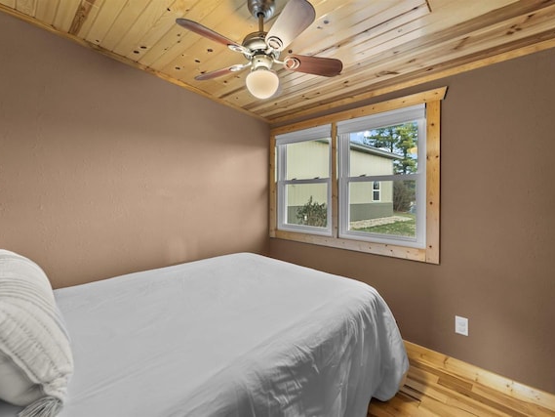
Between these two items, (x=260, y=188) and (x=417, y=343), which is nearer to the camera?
(x=417, y=343)

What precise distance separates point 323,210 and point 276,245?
818 mm

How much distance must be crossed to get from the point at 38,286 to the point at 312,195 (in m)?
2.62

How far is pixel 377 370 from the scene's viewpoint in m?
1.55

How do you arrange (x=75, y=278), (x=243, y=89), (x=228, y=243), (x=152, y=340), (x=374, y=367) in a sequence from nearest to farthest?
(x=152, y=340) → (x=374, y=367) → (x=75, y=278) → (x=243, y=89) → (x=228, y=243)

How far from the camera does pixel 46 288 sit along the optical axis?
1.05 m

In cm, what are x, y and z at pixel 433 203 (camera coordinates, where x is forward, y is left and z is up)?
(212, -132, 4)

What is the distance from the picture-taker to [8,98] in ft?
5.63

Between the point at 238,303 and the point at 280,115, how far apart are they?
2503mm

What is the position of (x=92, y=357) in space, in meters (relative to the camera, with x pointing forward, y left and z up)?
(0.96, 0.67, -0.54)

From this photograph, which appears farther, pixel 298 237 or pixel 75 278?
pixel 298 237

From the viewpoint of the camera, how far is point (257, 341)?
1060 millimetres

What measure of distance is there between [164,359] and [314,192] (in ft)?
8.22

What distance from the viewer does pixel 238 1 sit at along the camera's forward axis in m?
1.44

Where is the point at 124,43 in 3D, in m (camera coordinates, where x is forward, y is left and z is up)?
(1.94, 1.13, 1.22)

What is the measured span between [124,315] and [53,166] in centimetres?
132

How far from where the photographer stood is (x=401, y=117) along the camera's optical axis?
231cm

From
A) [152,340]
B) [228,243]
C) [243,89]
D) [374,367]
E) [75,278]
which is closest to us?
[152,340]

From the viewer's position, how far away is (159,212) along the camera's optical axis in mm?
2432

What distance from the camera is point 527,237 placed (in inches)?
67.8

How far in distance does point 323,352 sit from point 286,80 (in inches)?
84.5

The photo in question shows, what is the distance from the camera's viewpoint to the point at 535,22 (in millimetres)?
1475
